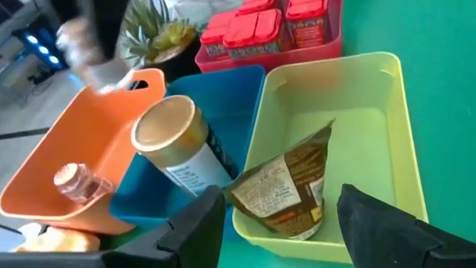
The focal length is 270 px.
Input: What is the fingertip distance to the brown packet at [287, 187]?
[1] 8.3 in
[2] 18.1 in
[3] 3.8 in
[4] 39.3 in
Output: [3] 3.8 in
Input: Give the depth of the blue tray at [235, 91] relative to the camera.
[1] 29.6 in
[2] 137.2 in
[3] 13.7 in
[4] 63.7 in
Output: [3] 13.7 in
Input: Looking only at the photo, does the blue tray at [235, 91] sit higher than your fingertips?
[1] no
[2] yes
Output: [2] yes
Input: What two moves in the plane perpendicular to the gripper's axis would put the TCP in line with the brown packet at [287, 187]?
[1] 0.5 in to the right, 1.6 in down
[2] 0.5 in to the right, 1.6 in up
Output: [1] 0.5 in to the right, 1.6 in down
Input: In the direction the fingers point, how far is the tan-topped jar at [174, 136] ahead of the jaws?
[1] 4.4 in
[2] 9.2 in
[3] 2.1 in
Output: [1] 4.4 in
